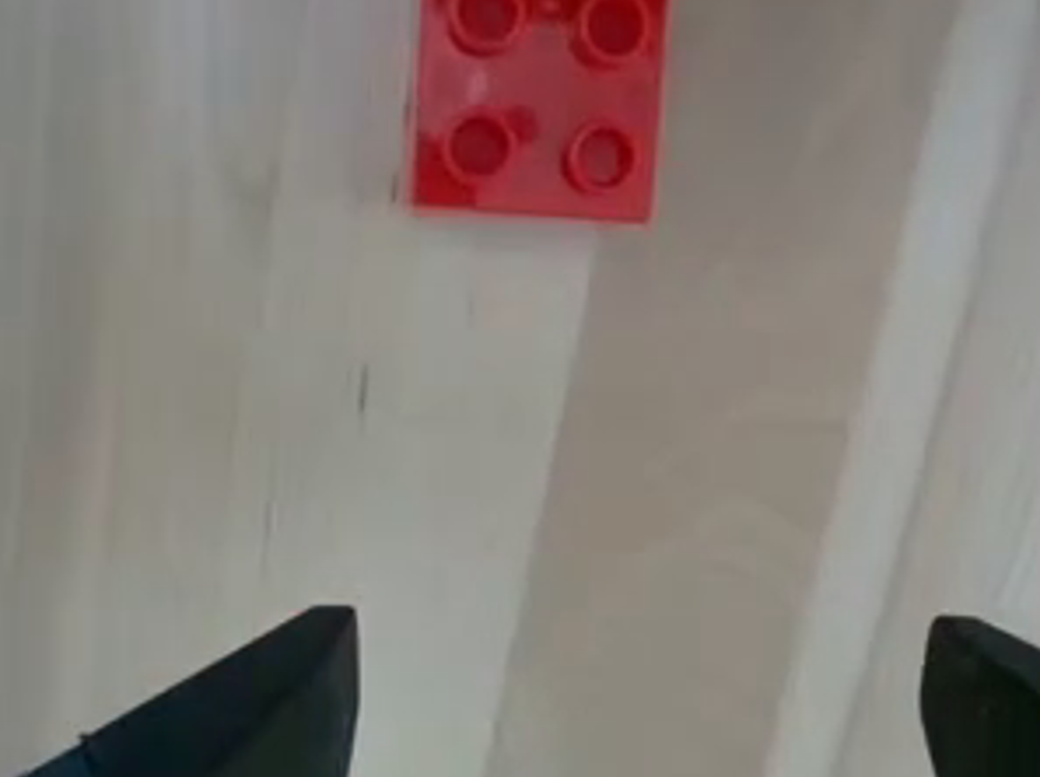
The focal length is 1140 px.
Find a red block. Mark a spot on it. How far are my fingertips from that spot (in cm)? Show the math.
Where the fingertips would meet: pixel (647, 666), depth ≈ 11.0 cm
Red block: pixel (541, 15), depth ≈ 14.2 cm
Forward = object depth − fingertip depth = 14.2 − 11.0 = 3.2 cm
Right of the fingertips ≈ -1.0 cm
Down from the fingertips ≈ -7.6 cm
Straight-line distance = √(forward² + right² + down²) = √(3.2² + (-1.0)² + (-7.6)²) = 8.3 cm
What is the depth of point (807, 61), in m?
0.167
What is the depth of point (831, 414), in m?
0.178
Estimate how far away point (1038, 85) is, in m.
0.173
